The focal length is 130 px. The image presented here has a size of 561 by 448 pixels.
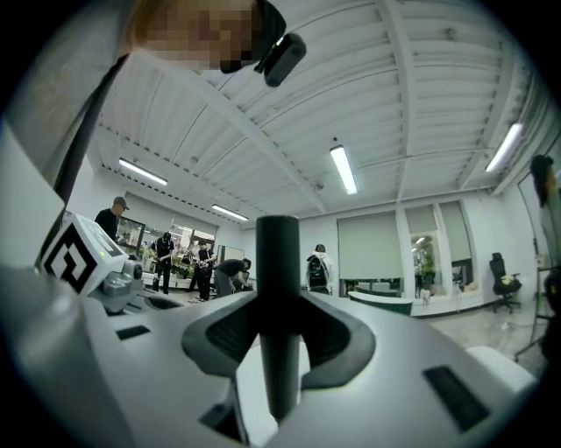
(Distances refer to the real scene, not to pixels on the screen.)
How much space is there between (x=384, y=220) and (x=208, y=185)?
442.8 cm

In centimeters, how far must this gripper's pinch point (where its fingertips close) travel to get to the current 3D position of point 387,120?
227.6

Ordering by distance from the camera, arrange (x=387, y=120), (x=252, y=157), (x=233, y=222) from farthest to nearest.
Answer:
(x=233, y=222), (x=252, y=157), (x=387, y=120)

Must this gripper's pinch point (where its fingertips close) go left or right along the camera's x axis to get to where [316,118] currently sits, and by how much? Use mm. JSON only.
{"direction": "right", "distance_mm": 445}

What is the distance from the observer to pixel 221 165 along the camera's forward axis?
2339 millimetres

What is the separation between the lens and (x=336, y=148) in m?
1.481

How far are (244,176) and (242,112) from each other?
1391 mm

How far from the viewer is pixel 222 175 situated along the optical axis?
262.5cm

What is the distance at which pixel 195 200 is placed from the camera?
3.749m

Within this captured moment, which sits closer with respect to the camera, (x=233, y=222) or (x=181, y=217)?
(x=181, y=217)

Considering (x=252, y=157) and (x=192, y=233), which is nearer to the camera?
(x=252, y=157)

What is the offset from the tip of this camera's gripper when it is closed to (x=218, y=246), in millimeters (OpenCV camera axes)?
(-2298, 704, 4458)

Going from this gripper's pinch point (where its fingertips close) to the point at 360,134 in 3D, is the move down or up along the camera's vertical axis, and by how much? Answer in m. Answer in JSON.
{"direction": "up", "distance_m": 1.348}

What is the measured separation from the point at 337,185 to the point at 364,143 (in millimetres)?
1136

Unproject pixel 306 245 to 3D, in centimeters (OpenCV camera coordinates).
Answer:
(72.8, 58.5, 385.6)

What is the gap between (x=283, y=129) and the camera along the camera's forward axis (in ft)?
5.243

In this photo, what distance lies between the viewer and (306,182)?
2.654 m

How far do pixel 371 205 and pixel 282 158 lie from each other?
2.443m

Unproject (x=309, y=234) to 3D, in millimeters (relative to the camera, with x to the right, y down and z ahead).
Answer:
(840, 277, 3902)

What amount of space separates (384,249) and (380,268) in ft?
1.468

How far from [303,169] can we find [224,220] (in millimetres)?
3709

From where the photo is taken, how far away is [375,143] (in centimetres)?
157.8

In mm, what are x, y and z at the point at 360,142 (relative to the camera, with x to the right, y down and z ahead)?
(1177, -1249, 1617)

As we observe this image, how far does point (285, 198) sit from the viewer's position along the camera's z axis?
134.39 inches

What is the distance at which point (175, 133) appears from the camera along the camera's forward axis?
154.5cm

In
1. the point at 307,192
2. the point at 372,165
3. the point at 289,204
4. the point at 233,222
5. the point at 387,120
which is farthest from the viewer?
the point at 233,222

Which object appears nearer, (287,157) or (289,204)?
(287,157)
